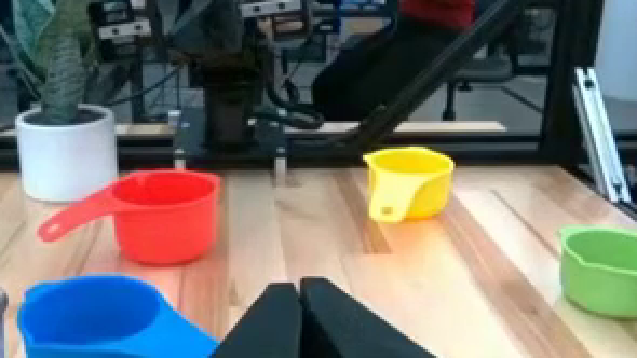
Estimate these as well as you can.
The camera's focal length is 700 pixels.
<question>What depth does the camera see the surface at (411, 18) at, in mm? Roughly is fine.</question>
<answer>2323 mm</answer>
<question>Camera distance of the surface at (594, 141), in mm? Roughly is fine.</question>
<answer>764 mm</answer>
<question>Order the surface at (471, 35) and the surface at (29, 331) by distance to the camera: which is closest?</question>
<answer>the surface at (29, 331)</answer>
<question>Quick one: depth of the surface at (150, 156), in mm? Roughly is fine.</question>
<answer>742 mm</answer>
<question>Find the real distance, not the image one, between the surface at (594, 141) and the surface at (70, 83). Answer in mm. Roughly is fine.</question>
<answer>534 mm</answer>
